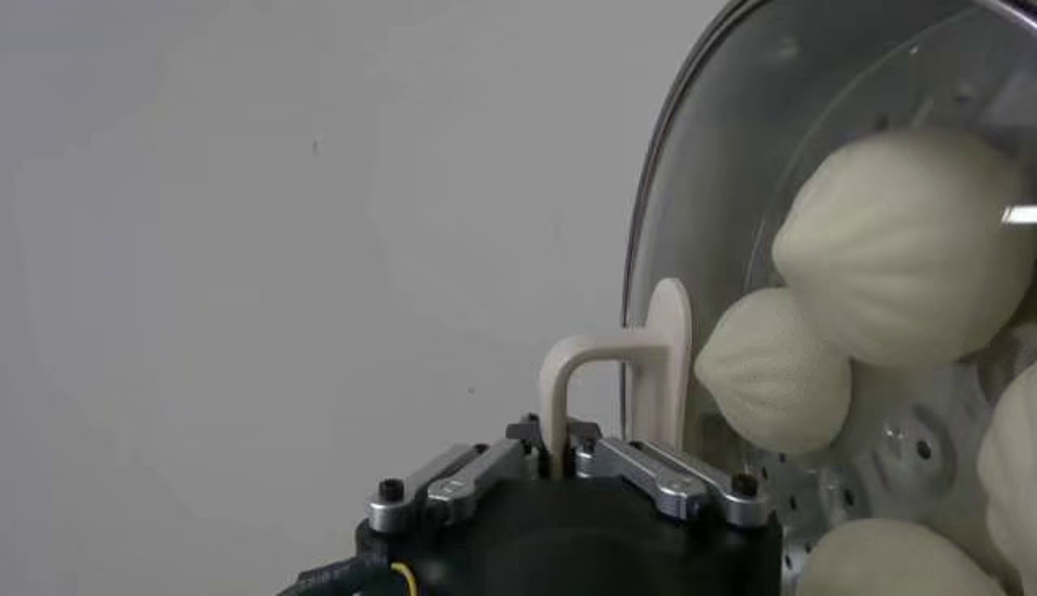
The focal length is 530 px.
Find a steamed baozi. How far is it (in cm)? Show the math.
Pixel: (772, 371)
Endpoints: (722, 316), (830, 439)
Apparent span = sqrt((830 - 722)**2 + (439 - 316)**2) = 164 px
True span ~ 7.0 cm
Distance = focal length * true span / apparent span = 530 * 7.0 / 164 = 22.6 cm
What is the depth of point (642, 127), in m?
0.488
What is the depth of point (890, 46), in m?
0.190
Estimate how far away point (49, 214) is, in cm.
47.8
